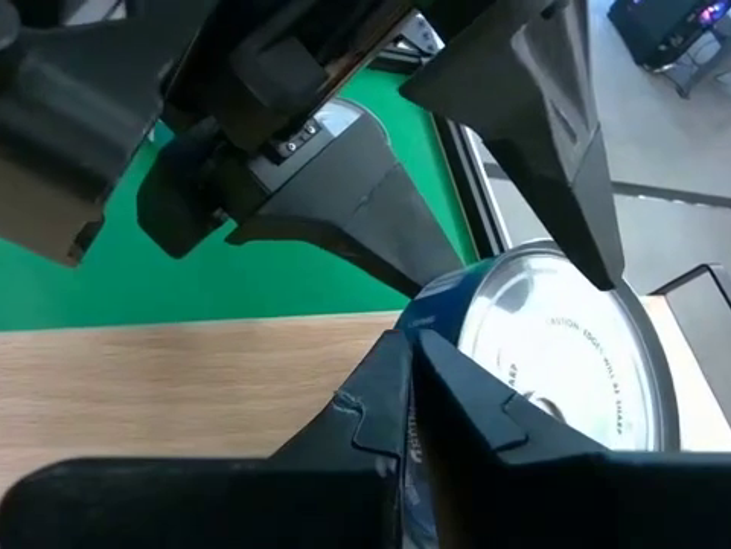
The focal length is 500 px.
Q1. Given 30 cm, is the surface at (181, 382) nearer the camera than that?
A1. yes

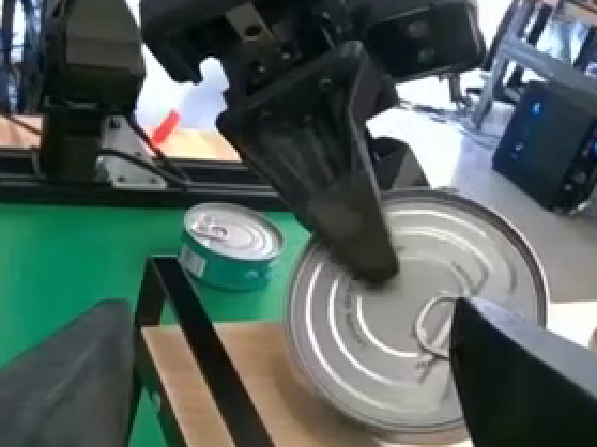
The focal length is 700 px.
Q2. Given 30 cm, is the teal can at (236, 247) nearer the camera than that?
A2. no

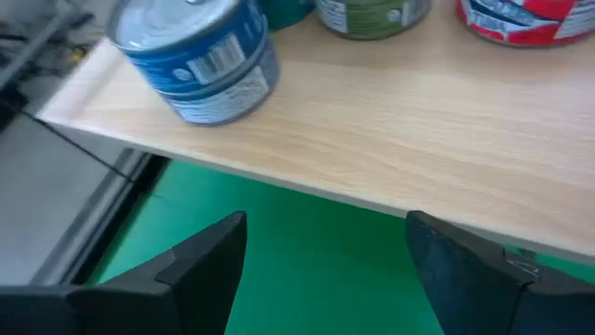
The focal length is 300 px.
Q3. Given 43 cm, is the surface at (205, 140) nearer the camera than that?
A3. yes

